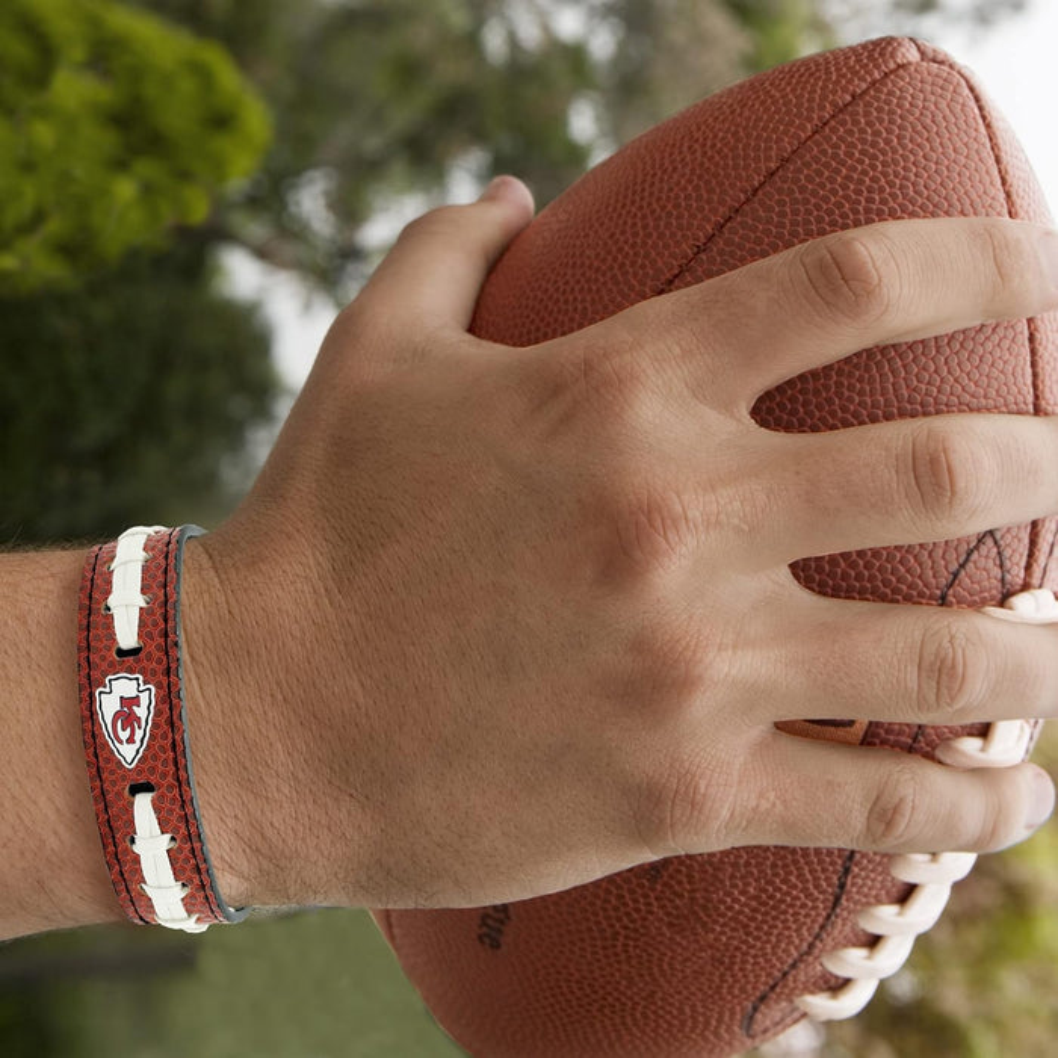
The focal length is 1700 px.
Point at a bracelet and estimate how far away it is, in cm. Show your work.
Position in the image: (144, 732)
Edge pixels: (123, 532), (165, 925)
Size in the image = √((165 − 123)² + (925 − 532)²) = 395 px
Actual size ≈ 6.8 cm
Depth = focal length × actual size / size in the image = 1700 × 6.8 / 395 = 29.3 cm
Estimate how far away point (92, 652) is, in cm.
29.4
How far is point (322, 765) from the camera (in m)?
0.295
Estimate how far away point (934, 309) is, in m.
0.292
